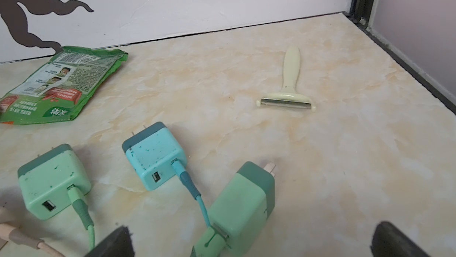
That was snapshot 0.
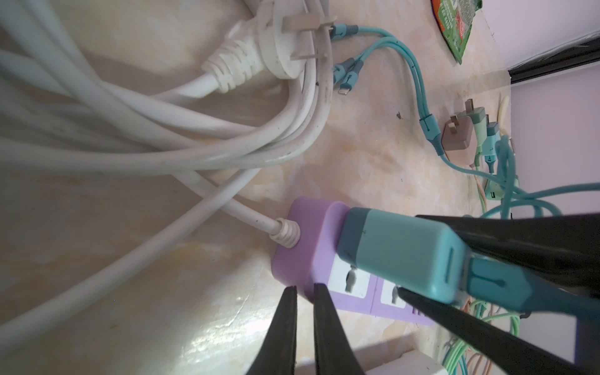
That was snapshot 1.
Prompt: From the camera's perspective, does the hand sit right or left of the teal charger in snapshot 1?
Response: left

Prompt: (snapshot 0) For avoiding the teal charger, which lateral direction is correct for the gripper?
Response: right

